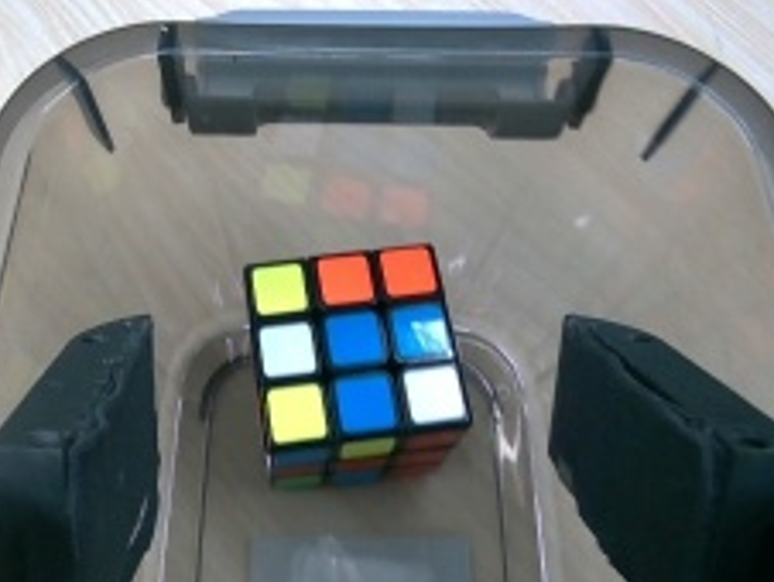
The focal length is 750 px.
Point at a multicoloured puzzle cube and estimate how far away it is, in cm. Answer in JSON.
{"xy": [357, 381], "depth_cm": 20.0}
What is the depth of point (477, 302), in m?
0.261
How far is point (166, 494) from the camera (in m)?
0.249
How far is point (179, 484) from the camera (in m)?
0.252
